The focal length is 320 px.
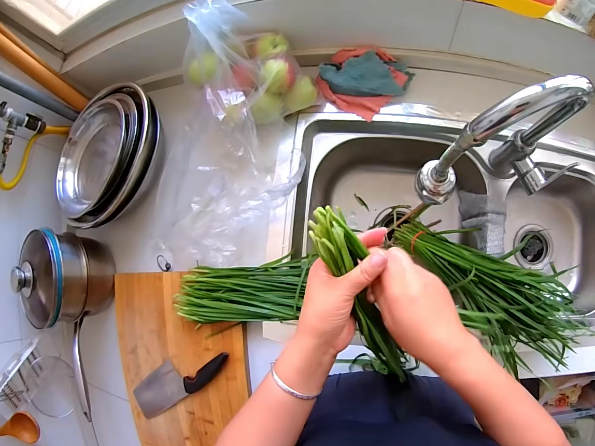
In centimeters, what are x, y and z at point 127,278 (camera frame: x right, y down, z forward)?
(-36.6, 10.3, 60.0)

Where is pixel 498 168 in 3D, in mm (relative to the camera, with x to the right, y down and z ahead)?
(347, -108, 477)

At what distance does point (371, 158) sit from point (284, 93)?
0.276 m

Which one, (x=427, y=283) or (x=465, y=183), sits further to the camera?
(x=465, y=183)

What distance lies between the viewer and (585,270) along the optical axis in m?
0.505

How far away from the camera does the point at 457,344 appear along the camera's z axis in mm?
255

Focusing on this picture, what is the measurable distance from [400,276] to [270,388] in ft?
0.561

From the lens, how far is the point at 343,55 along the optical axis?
528 mm

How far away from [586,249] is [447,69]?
52.1cm

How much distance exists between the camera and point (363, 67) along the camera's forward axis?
1.635 feet

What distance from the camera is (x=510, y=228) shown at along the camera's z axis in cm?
59.8

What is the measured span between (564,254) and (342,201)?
545 mm

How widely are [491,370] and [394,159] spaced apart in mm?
536

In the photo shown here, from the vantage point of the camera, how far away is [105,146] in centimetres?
63.0

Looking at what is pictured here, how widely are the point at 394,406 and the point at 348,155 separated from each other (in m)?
0.521

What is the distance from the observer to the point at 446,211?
642 millimetres

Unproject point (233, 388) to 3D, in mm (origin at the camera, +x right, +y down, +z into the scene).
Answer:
(-130, 293, 518)

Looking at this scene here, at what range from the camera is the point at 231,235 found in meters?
0.542

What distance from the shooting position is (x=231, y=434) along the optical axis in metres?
0.275
